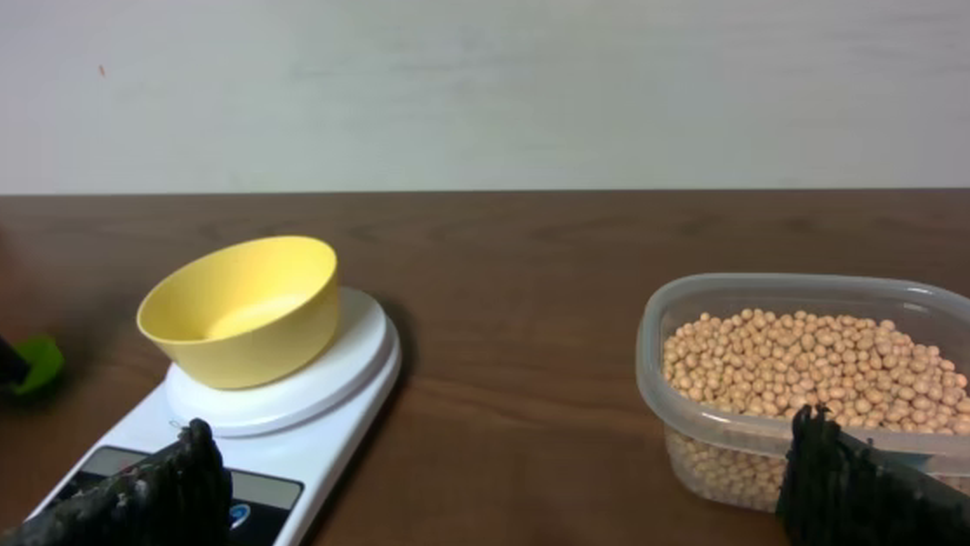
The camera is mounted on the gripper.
To open up space between the gripper and the white scale at pixel (x=289, y=423), which way should the gripper move sideways? Answer: Right
Does the pale yellow bowl at pixel (x=240, y=315) sit left of your fingertips? (Y/N) Answer: Y
In image coordinates, must the pale yellow bowl at pixel (x=240, y=315) move up or down to reach the white scale at pixel (x=289, y=423)? Answer: Down
